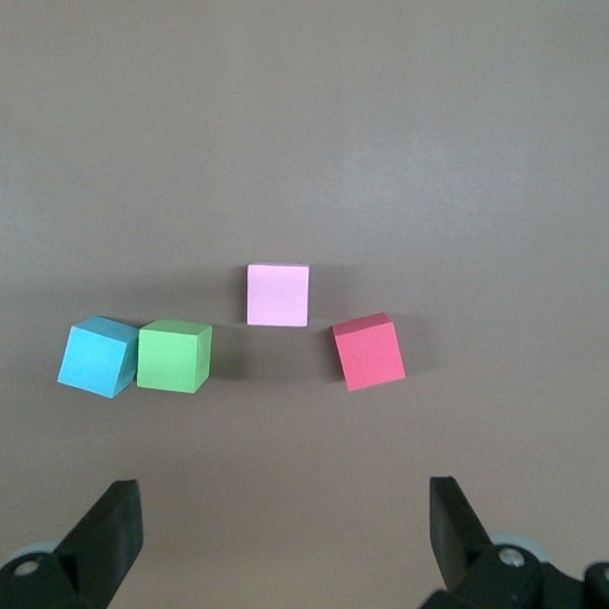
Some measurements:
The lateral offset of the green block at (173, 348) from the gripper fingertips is 5 inches left.
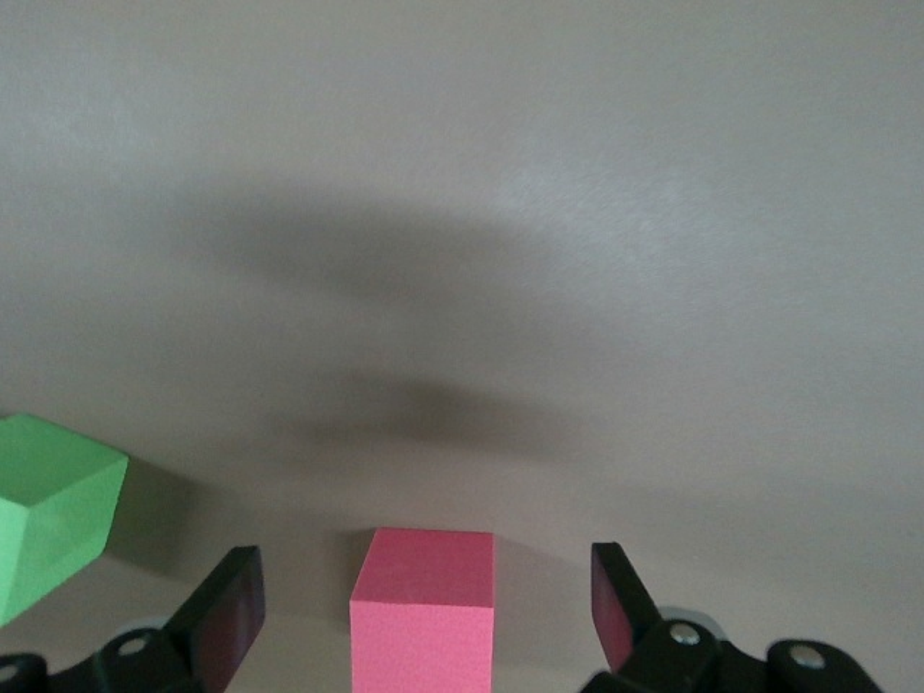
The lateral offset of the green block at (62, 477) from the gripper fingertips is 7 inches left.
